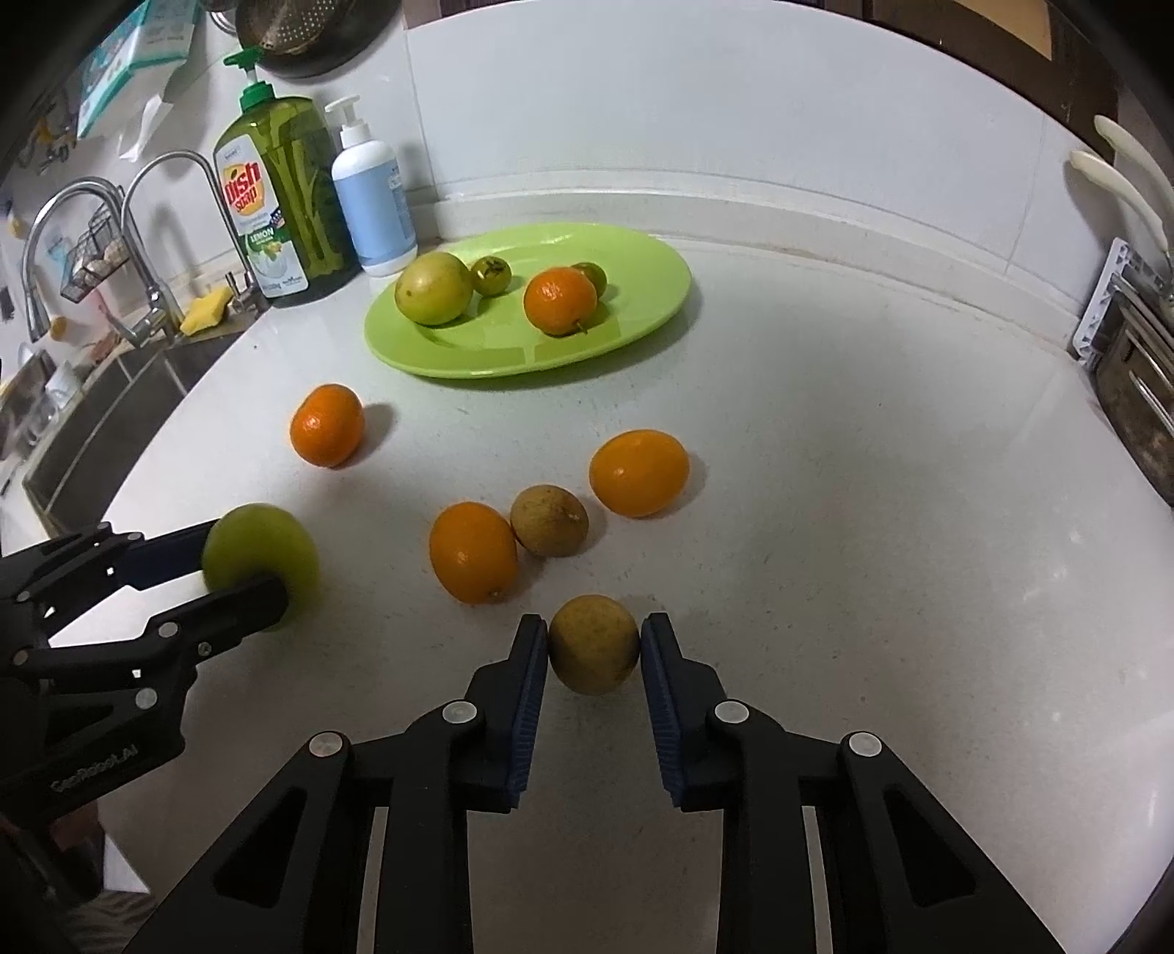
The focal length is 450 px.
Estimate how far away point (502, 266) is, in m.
0.27
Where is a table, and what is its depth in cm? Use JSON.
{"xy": [844, 478], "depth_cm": 18.3}
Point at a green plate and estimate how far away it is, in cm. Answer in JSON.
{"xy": [646, 309], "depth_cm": 24.4}
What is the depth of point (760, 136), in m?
0.26
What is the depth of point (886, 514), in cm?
17.0
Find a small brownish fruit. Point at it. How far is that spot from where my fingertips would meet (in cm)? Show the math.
Where the fingertips would meet: at (596, 629), depth ≈ 12.9 cm
Small brownish fruit: at (593, 644), depth ≈ 11.4 cm
Forward = object depth − fingertip depth = 11.4 − 12.9 = -1.5 cm
Right of the fingertips ≈ -0.1 cm
Down from the fingertips ≈ 0.0 cm
Total distance = √(forward² + right² + down²) = √((-1.5)² + (-0.1)² + 0.0²) = 1.5 cm
